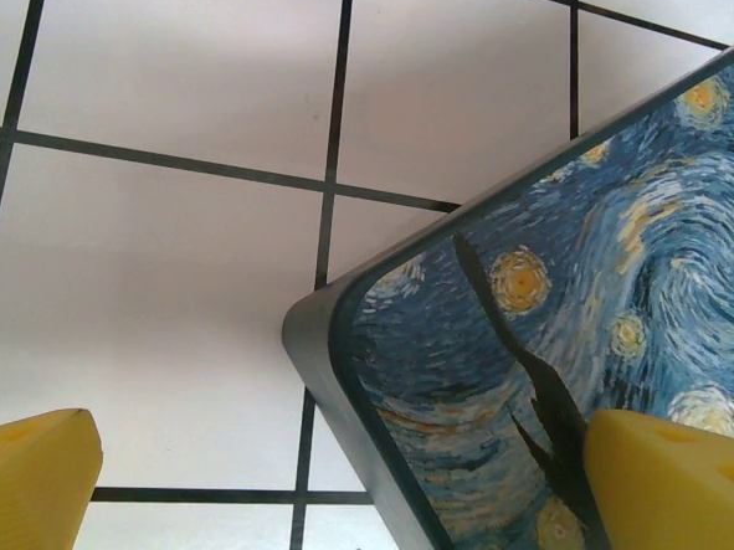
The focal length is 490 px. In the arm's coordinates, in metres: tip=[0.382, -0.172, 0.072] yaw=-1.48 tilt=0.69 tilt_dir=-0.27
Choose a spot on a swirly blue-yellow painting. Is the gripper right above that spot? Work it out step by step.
Swirly blue-yellow painting: at (607, 261)
Going straight down, the gripper lands at: (341, 433)
Gap right in the image ≈ 0.053 m
Gap up in the image ≈ 0.033 m
Image right, in the arm's axes = (cos(yaw), sin(yaw)) = (cos(-1.48), sin(-1.48)) = (0.091, -0.996)
Image up, in the arm's axes = (-sin(yaw), cos(yaw)) = (0.996, 0.091)
Move = gap right * image right + gap up * image up = 0.053 * (0.091, -0.996) + 0.033 * (0.996, 0.091) = (0.038, -0.050) m
New position = tip + move = (0.382, -0.172) + (0.038, -0.050) = (0.420, -0.222) m
Distance to move = sqrt(0.038^2 + (-0.050)^2) = 0.063 m
Lined up (within 0.02 m)? 0.063 >= 0.02, so no
